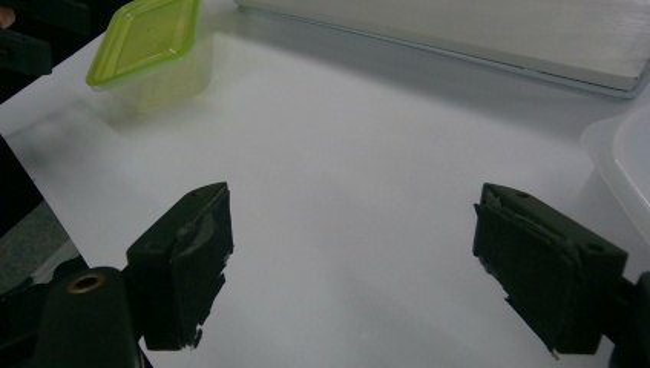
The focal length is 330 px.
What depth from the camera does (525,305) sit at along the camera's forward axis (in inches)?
3.04

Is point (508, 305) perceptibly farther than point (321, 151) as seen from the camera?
No

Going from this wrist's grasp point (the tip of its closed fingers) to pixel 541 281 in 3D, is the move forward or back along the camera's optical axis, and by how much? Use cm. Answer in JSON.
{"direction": "back", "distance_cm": 4.1}

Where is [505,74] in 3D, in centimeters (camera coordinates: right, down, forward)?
(13.0, -7.9, 23.8)

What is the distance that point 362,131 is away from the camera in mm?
245

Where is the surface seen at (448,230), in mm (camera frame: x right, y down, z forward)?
(70, 27, 188)

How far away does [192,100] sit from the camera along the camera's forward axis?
1.055ft

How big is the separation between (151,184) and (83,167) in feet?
0.295

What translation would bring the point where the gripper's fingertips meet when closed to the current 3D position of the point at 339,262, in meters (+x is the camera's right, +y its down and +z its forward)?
(0.000, 0.040, 0.083)

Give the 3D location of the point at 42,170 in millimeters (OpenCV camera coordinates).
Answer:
(-274, -12, 321)

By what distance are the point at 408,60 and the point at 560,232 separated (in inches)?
9.15

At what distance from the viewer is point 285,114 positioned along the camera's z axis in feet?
0.908

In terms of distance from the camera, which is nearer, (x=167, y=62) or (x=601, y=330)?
(x=601, y=330)

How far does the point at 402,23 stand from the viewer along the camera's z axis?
0.914 ft

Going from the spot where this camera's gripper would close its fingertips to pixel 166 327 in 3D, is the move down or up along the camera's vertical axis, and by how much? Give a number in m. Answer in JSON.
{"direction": "down", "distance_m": 0.023}

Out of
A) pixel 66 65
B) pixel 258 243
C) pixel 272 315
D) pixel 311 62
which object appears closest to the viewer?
pixel 272 315

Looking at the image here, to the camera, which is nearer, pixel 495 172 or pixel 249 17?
pixel 495 172

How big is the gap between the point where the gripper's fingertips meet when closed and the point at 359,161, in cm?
12.1

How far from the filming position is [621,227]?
0.165m

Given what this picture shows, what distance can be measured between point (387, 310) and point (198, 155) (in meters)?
0.195

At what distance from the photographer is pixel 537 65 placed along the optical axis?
22.1 centimetres

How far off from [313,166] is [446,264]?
0.110 meters

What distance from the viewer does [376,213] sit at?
0.675ft

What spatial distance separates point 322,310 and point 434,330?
58 millimetres

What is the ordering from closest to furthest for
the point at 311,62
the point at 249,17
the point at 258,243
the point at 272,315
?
1. the point at 272,315
2. the point at 258,243
3. the point at 311,62
4. the point at 249,17

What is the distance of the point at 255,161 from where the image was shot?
257 mm

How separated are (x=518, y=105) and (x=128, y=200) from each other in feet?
0.988
